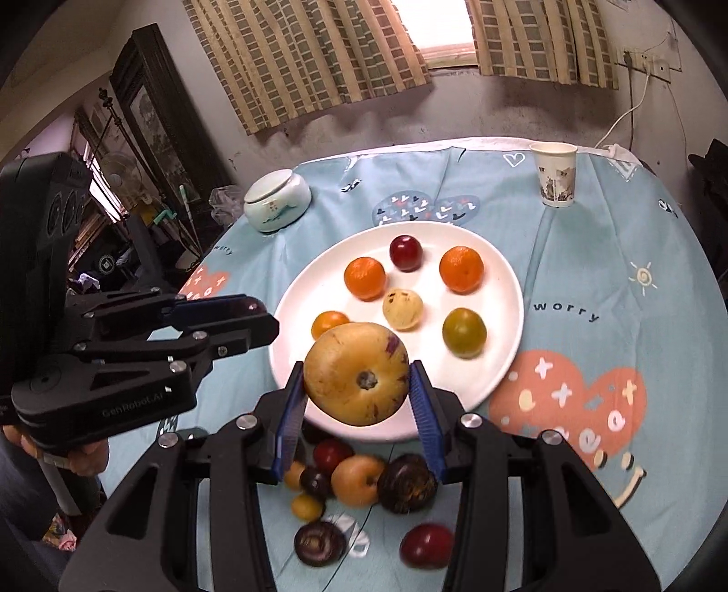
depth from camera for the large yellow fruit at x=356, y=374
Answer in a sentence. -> The camera is separated from the large yellow fruit at x=356, y=374 by 103 millimeters.
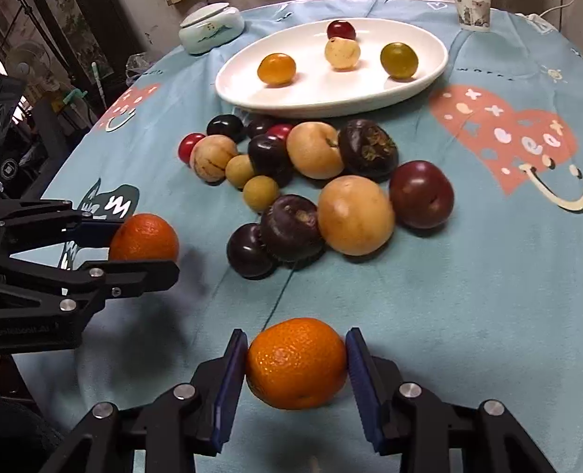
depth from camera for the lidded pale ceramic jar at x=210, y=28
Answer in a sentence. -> The camera is separated from the lidded pale ceramic jar at x=210, y=28 by 430 millimeters.
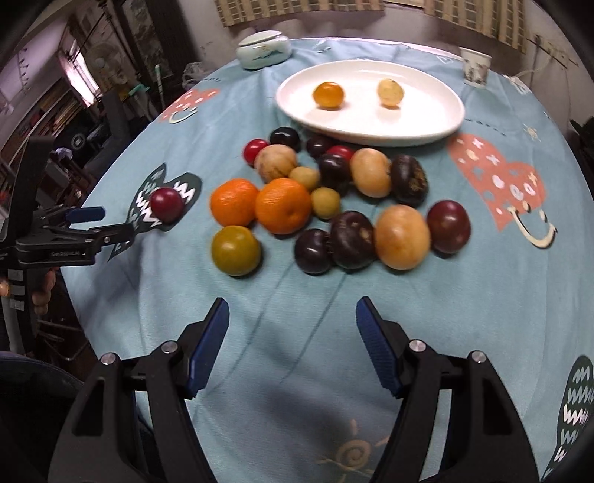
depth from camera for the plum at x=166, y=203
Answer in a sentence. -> The camera is separated from the plum at x=166, y=203 by 213 millimeters.
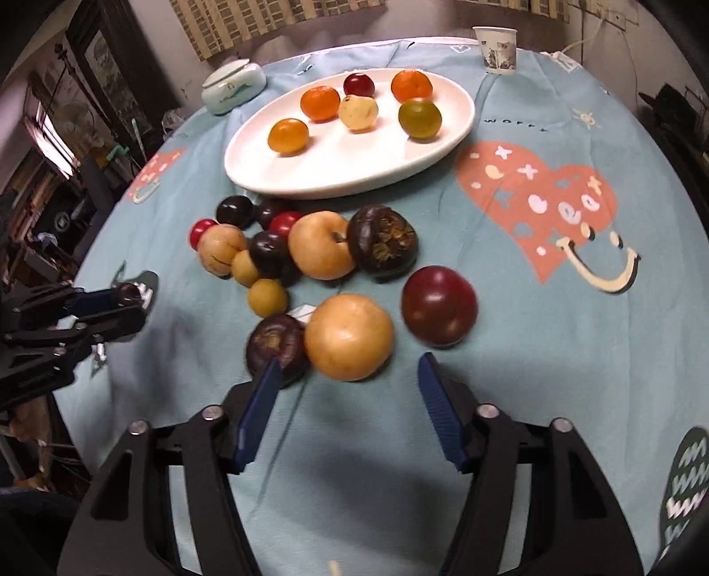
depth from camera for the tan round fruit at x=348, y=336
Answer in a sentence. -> The camera is separated from the tan round fruit at x=348, y=336 by 120 millimeters.
